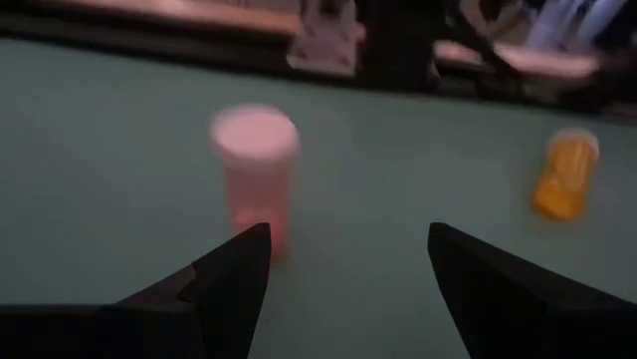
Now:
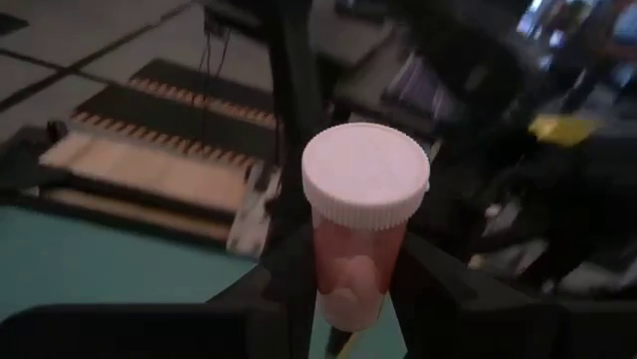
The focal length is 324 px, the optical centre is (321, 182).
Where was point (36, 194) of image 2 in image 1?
out of view
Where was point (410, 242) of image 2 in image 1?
on the gripper
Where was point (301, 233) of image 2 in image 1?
on the gripper
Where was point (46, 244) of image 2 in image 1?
out of view
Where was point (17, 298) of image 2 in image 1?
out of view
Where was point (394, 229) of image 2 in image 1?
on the gripper
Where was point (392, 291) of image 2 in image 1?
on the gripper
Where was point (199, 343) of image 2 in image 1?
on the gripper
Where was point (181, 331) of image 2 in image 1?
on the gripper
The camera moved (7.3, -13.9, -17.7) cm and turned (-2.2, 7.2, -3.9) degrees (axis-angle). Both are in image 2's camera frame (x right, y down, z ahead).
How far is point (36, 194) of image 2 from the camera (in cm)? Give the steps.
In image 1: out of view, so can't triangulate
Depth by eye: about 37.3 cm
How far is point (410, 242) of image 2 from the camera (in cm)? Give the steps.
In image 1: it moves with the camera, so can't triangulate
Depth by eye: about 8.7 cm
